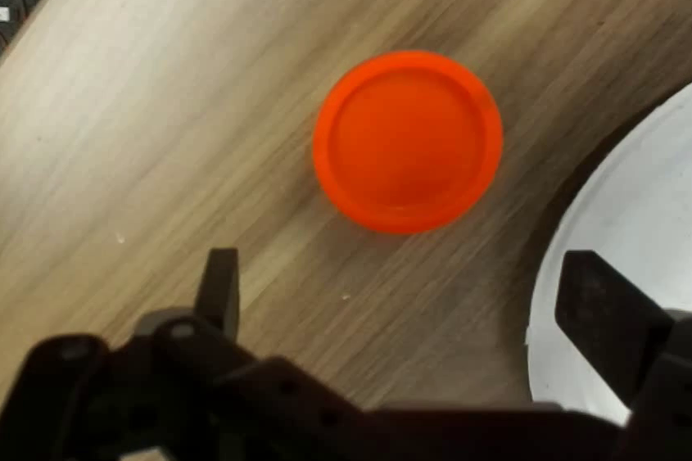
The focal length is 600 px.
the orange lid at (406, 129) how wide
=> I'd estimate 51 mm.
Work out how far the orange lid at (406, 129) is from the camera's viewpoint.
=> The camera is 165 mm from the orange lid at (406, 129).
